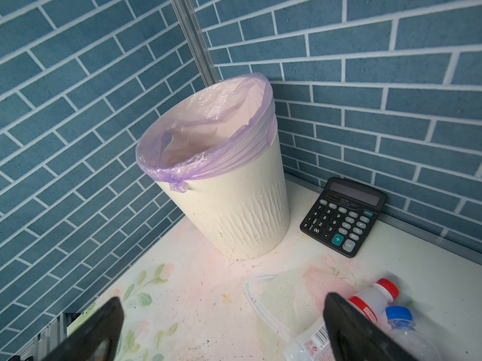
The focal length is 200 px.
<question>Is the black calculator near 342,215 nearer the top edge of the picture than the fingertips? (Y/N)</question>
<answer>Y</answer>
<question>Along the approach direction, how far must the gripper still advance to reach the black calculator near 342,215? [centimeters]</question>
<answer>31 cm</answer>
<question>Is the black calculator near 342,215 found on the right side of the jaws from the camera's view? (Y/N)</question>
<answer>Y</answer>
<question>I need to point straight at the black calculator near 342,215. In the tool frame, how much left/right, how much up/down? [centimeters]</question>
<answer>27 cm to the right, 16 cm down</answer>
